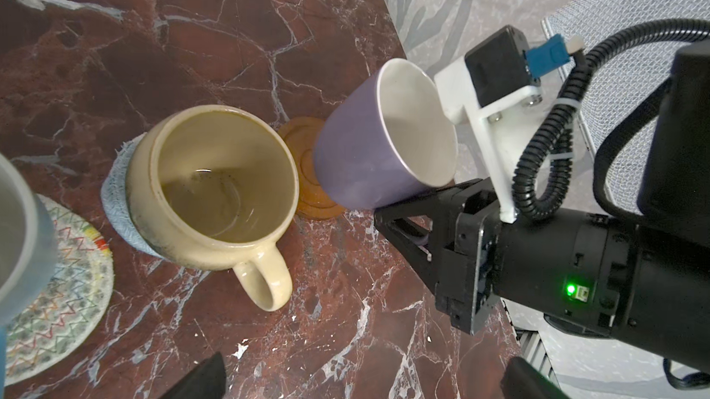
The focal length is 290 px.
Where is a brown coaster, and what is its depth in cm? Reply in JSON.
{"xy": [303, 157], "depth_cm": 31.2}
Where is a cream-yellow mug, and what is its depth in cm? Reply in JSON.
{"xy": [211, 194], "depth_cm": 24.7}
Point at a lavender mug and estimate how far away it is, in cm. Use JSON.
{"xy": [359, 162], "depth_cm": 19.7}
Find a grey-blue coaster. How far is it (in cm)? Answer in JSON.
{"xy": [115, 202], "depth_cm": 20.7}
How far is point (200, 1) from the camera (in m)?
0.285
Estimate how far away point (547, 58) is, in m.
0.143
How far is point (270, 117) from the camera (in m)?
0.308
